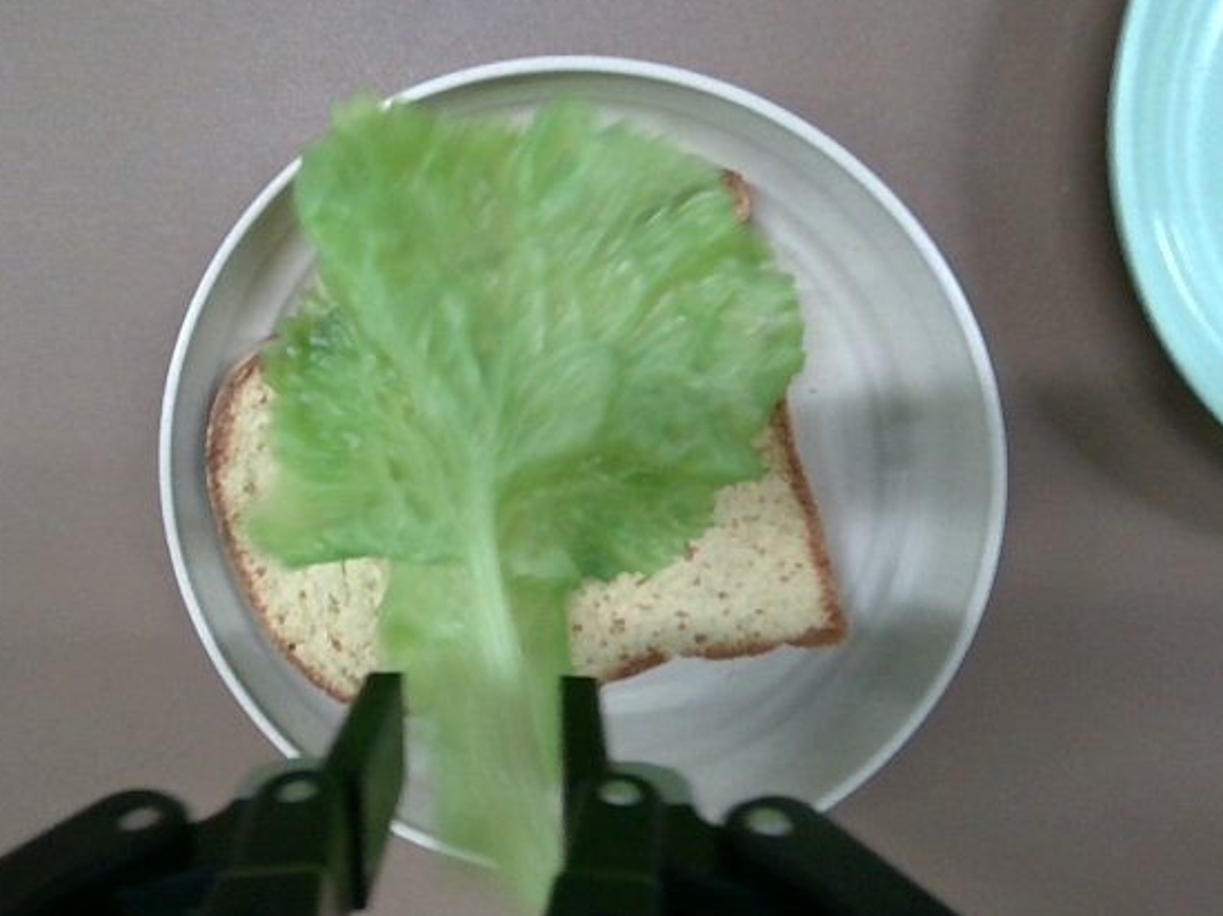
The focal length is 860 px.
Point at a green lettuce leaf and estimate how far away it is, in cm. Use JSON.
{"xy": [516, 390], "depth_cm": 17.9}
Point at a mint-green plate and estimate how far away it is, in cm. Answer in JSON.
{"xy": [1192, 170], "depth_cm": 18.8}
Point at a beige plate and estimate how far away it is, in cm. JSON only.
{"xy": [892, 456], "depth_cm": 21.0}
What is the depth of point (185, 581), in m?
0.214
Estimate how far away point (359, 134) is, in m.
0.178
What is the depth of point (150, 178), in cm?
22.6
